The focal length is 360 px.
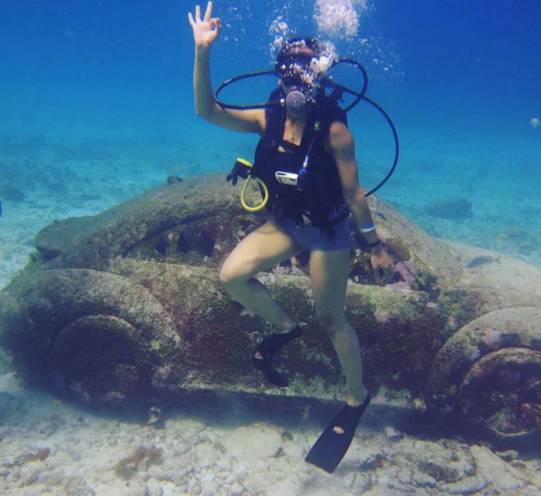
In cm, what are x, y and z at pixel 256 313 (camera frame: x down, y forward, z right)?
(65, 365, -14)

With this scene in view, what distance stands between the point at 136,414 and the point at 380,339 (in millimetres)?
3220

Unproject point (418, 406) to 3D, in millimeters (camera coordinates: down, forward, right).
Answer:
(1846, 4250, 1731)

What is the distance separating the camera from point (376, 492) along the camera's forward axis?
13.1 ft

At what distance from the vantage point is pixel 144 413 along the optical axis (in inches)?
183

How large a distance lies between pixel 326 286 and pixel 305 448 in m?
2.31

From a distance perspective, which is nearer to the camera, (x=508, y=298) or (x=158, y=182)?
(x=508, y=298)

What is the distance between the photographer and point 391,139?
185ft

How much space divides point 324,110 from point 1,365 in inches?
232

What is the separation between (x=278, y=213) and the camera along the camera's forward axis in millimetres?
3412

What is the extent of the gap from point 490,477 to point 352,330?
7.98 feet

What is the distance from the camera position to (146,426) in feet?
15.0

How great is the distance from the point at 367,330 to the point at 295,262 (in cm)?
120

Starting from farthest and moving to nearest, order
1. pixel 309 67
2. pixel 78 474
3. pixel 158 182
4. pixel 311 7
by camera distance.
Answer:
pixel 311 7 → pixel 158 182 → pixel 78 474 → pixel 309 67

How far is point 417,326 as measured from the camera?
13.8ft

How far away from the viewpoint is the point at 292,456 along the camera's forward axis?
4.31 m

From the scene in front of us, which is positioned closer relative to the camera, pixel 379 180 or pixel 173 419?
pixel 173 419

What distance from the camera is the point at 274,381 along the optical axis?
3885 mm

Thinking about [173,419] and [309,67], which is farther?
[173,419]

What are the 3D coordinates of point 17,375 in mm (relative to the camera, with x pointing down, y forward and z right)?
(1729, 4949, -3431)

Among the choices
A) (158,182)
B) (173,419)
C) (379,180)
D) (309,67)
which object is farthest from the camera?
(379,180)

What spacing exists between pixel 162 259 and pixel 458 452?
429 centimetres

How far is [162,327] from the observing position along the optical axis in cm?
428
